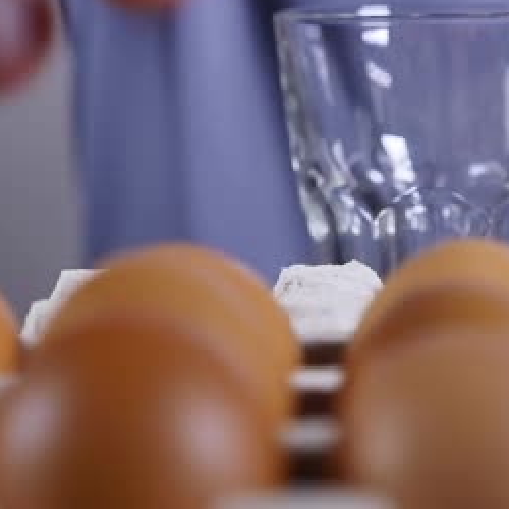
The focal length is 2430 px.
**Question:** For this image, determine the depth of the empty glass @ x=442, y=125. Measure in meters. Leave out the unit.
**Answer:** 0.603

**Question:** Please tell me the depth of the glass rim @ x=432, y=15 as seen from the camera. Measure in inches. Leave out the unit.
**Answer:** 23.6

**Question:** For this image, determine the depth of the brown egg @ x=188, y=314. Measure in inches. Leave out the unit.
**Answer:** 16.8

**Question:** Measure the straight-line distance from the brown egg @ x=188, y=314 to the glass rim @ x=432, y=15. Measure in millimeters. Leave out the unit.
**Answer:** 189

